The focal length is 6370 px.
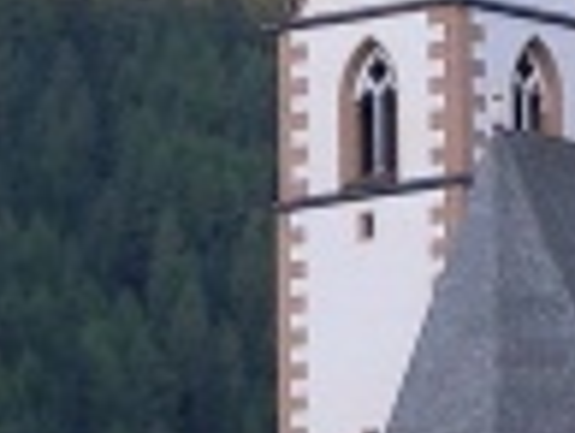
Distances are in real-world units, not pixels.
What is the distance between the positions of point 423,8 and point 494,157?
307cm

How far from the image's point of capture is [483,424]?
197ft

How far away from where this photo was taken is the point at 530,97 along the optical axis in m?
66.5

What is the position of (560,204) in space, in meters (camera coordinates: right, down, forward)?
(2.69, -0.12, 62.90)

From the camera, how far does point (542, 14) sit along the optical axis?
218ft

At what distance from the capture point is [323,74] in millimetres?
65858

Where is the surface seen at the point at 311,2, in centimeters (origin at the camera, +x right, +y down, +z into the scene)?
(25, -223, 6653)

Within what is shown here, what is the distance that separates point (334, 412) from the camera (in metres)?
63.9

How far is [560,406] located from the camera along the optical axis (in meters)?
60.2

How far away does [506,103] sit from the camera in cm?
6598

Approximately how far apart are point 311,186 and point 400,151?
3.51 feet

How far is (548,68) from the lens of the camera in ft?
219

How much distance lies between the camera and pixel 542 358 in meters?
60.4

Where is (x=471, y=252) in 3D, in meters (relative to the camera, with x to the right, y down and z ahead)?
(1.79, 0.35, 61.88)
